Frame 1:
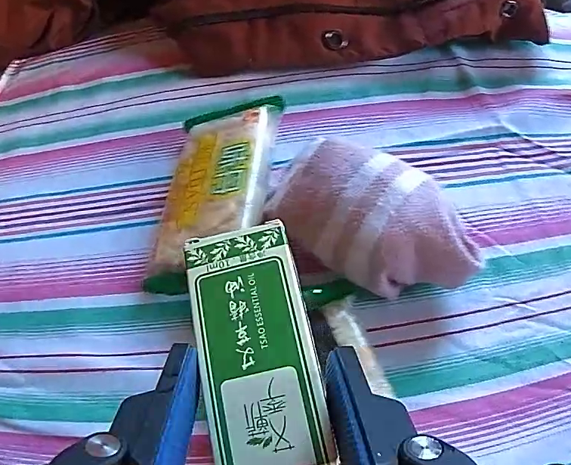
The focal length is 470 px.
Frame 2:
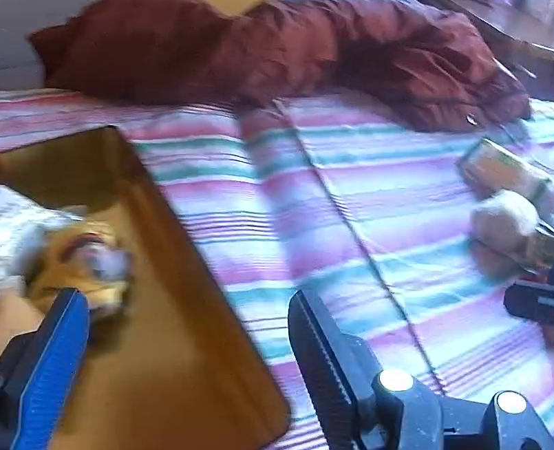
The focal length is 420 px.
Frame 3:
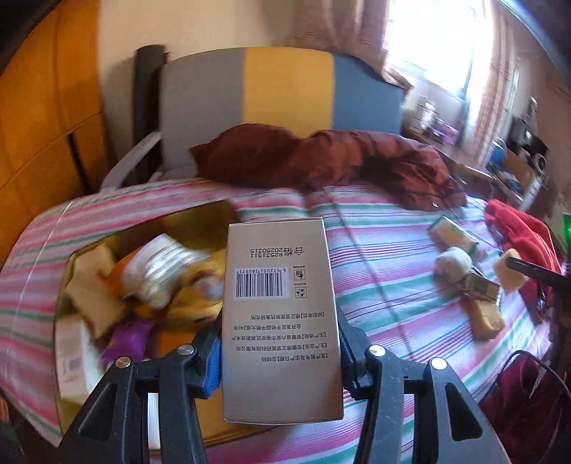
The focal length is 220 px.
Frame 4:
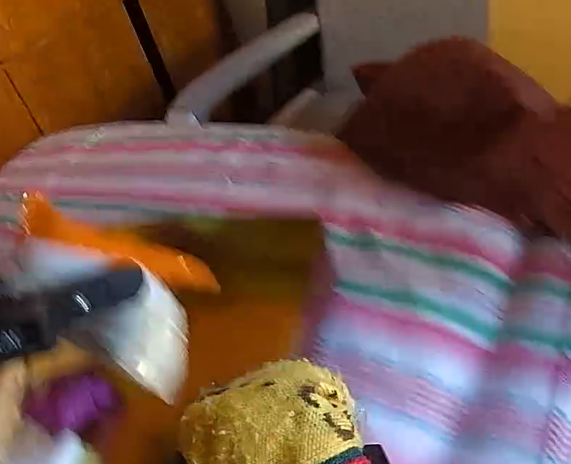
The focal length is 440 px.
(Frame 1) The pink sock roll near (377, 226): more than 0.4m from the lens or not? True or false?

false

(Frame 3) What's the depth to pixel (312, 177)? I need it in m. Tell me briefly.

Pixel (312, 177) appears at a camera distance of 0.394m.

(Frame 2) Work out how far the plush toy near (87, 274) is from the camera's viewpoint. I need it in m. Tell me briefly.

The range from the camera to the plush toy near (87, 274) is 0.228m.

